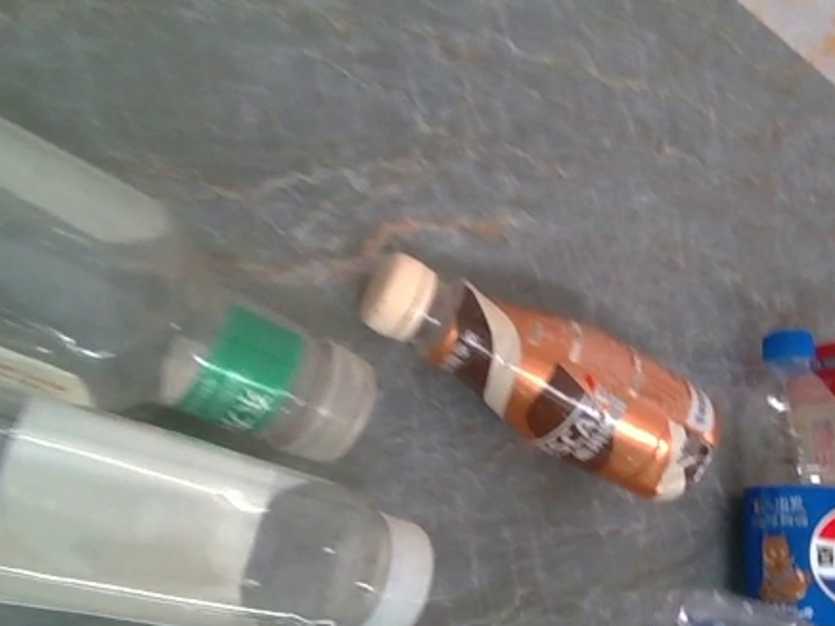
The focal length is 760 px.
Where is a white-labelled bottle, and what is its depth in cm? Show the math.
Position in the image: (67, 506)
Edge pixels: (138, 621), (188, 438)
Apparent size = sqrt((188 - 138)^2 + (621 - 438)^2) = 190 px
Physical size: about 4.9 cm
Depth = focal length * physical size / apparent size = 760 * 4.9 / 190 = 19.6 cm
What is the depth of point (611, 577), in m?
0.38
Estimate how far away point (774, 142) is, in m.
0.54
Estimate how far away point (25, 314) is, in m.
0.19
